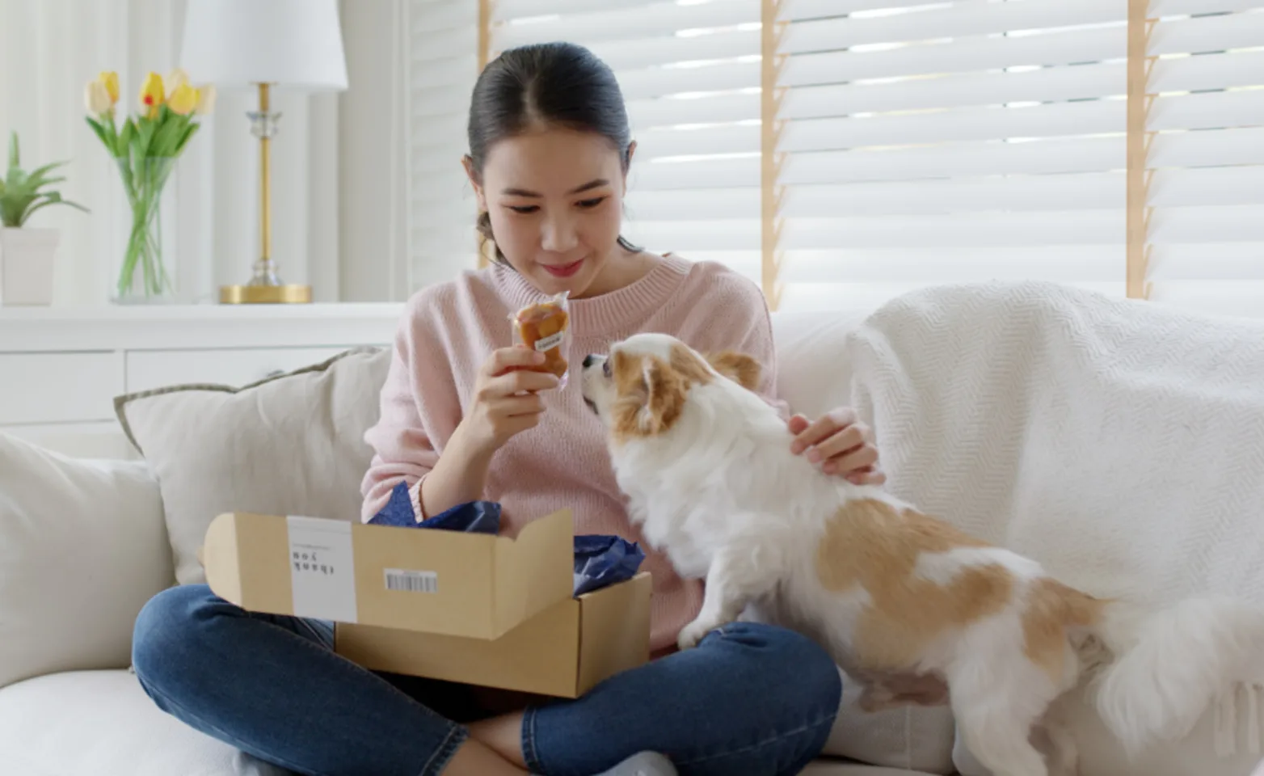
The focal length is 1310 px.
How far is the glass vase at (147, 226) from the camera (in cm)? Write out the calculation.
Opposite edges: (146, 156), (146, 297)
True size ≈ 28.7 cm
Size in pixels = 297 - 156 = 141 px
Distance = focal length * true size / size in pixels = 1310 * 28.7 / 141 = 266.6 cm
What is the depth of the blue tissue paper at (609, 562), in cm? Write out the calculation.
Opposite edges: (574, 557), (644, 557)
True size ≈ 7.8 cm
Size in pixels = 644 - 574 = 70 px
Distance = focal length * true size / size in pixels = 1310 * 7.8 / 70 = 146.0 cm
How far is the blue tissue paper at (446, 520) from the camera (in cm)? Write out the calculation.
Opposite edges: (366, 522), (499, 532)
True size ≈ 15.4 cm
Size in pixels = sqrt((499 - 366)^2 + (532 - 522)^2) = 133 px
Distance = focal length * true size / size in pixels = 1310 * 15.4 / 133 = 151.7 cm
